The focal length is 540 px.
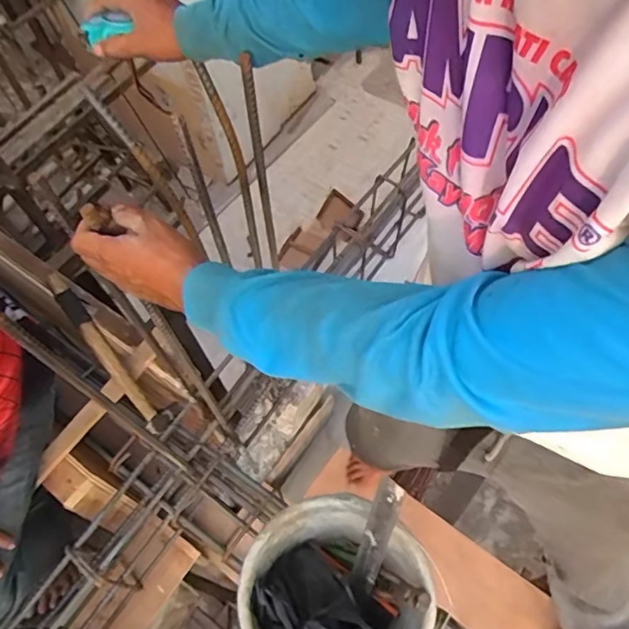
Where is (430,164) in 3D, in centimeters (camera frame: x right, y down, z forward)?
(7.8, -10.2, 36.7)

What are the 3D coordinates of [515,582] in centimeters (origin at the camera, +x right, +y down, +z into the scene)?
(40.5, 54.2, 109.5)

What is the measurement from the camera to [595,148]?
0.204 meters

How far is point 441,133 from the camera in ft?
1.103

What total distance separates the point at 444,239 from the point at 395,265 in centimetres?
103.7

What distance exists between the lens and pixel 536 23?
21.2cm

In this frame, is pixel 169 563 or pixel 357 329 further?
pixel 169 563

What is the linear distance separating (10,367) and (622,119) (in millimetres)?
759

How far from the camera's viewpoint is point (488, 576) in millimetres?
1132

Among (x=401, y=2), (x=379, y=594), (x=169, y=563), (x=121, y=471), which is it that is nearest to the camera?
(x=401, y=2)

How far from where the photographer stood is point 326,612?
2.082ft

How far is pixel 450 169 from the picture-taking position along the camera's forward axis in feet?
1.148

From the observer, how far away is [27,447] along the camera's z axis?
86.9cm

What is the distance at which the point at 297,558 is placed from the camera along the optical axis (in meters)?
0.783

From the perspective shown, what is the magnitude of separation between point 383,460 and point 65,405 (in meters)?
0.651

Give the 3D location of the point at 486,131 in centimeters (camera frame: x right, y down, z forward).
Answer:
(9.0, -9.5, 28.3)

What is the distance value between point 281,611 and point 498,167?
607 mm

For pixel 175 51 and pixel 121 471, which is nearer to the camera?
pixel 175 51

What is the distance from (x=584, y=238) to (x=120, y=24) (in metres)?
0.590

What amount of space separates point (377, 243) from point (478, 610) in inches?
33.35

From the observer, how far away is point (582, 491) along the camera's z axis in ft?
1.831

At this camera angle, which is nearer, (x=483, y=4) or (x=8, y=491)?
(x=483, y=4)

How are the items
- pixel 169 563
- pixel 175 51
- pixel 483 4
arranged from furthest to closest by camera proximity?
1. pixel 169 563
2. pixel 175 51
3. pixel 483 4
